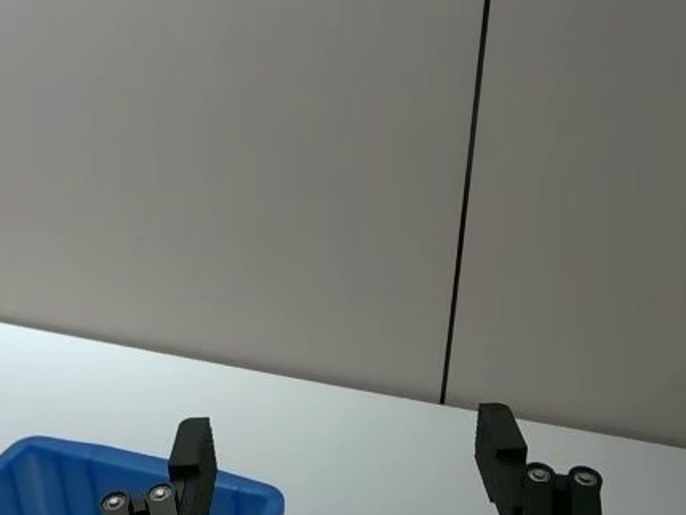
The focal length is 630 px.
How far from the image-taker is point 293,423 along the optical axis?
52.9cm

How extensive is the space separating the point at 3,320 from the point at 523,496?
66.8cm

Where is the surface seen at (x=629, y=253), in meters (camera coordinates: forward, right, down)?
(0.481, 0.216, -0.003)

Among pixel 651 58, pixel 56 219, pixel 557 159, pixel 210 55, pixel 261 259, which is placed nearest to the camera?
pixel 651 58

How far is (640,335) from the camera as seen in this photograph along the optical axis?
500 mm

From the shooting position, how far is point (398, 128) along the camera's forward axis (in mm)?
495

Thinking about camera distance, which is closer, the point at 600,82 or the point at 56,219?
the point at 600,82

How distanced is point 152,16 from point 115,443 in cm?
34.8

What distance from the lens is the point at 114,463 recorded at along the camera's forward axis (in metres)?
0.37

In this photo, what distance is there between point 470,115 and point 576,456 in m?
0.28

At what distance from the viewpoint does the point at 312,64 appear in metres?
0.49

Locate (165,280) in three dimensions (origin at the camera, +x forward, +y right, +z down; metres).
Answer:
(0.603, -0.171, 0.023)

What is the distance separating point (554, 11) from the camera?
440mm

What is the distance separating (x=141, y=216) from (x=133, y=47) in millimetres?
151

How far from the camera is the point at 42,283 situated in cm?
64.2

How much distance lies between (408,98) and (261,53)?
0.403ft

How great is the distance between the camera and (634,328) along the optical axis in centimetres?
50.0

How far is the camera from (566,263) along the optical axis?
496 millimetres

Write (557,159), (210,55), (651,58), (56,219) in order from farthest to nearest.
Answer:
(56,219) → (210,55) → (557,159) → (651,58)

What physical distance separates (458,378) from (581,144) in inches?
8.77

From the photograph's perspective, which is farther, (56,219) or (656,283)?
(56,219)

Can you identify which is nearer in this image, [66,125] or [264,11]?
[264,11]

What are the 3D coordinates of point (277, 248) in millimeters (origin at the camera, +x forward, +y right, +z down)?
(559, -58, -8)
